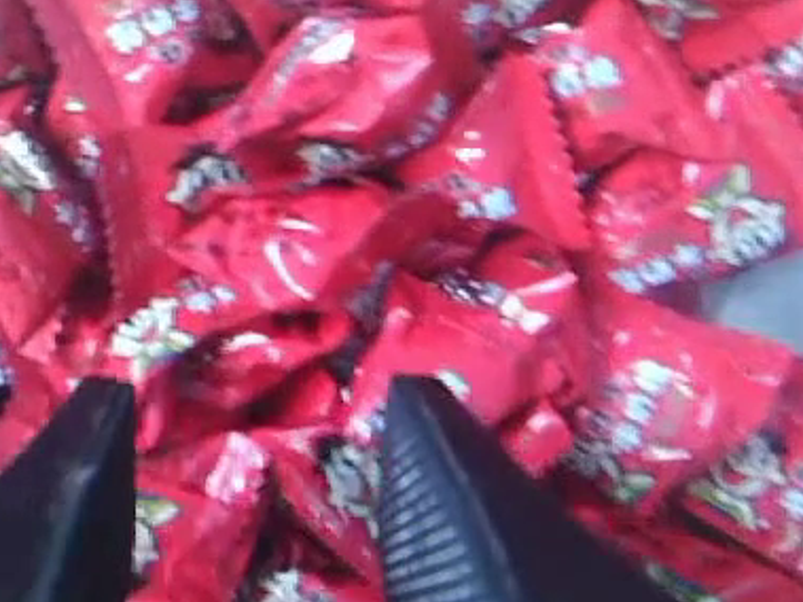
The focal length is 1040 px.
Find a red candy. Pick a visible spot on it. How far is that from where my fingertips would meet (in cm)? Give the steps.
Where the fingertips would meet: at (260, 449), depth ~ 12.0 cm
Red candy: at (681, 391), depth ~ 15.6 cm
Forward = object depth - fingertip depth = 15.6 - 12.0 = 3.6 cm
Right of the fingertips ~ 6.2 cm
Down from the fingertips ~ 0.1 cm
Total distance = sqrt(forward**2 + right**2 + down**2) = sqrt(3.6**2 + 6.2**2 + 0.1**2) = 7.2 cm
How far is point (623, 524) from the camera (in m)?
0.162
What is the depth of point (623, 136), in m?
0.152
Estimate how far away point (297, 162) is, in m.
0.152
